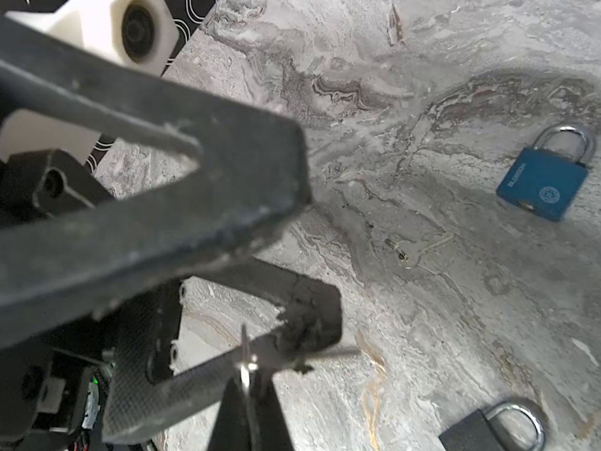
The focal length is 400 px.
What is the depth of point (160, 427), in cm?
12.0
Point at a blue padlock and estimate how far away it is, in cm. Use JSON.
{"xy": [540, 185], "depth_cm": 25.2}
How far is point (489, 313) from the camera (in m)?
0.249
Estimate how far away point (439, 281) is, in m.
0.271
